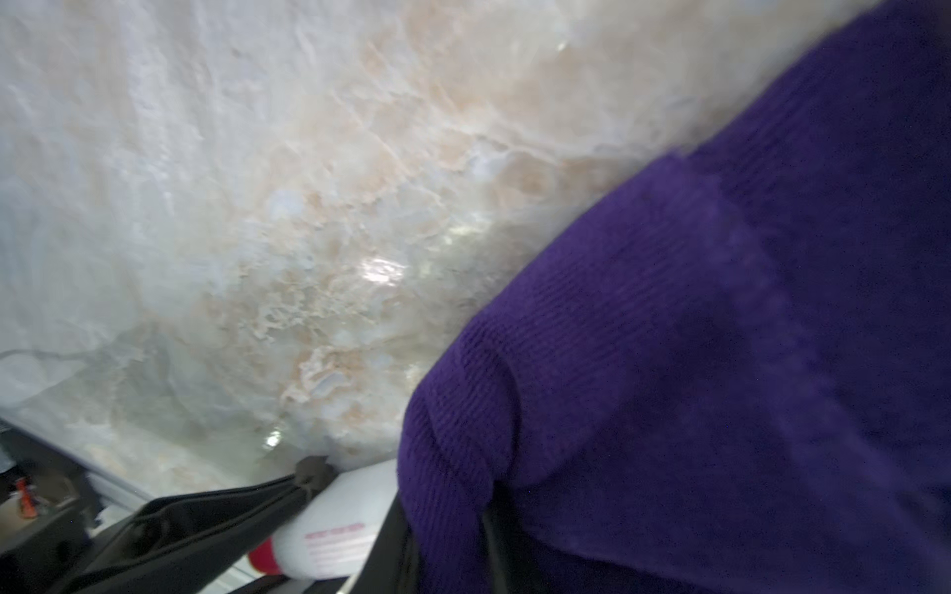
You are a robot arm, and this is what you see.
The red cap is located ten centimetres from the end effector's fingertips.
